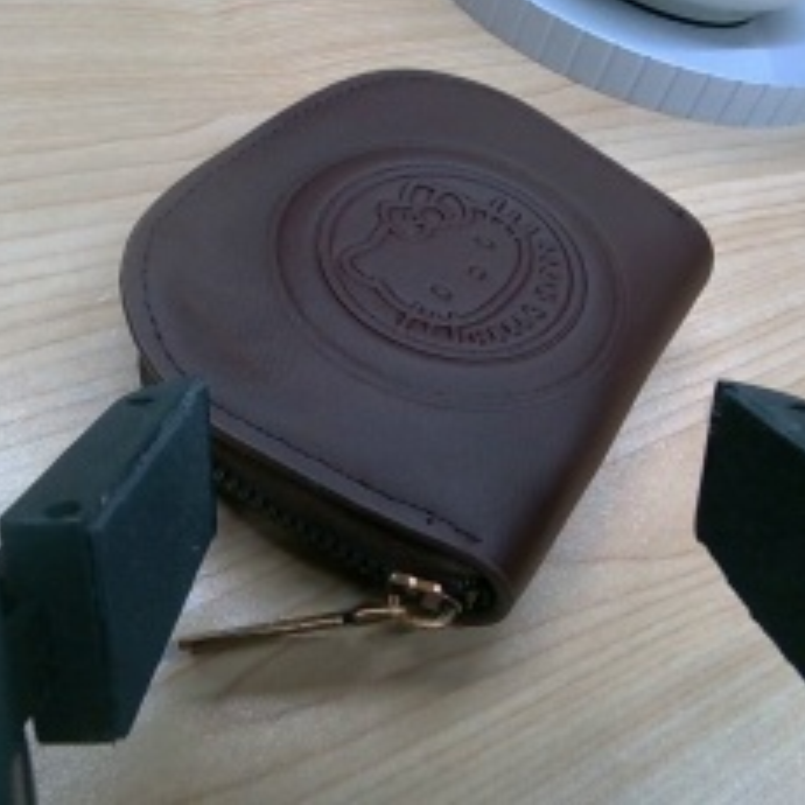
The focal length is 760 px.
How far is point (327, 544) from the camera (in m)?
0.115
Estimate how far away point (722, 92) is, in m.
0.235
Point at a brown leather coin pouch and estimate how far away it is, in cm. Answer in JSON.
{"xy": [418, 281], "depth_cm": 13.2}
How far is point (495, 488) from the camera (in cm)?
11.3
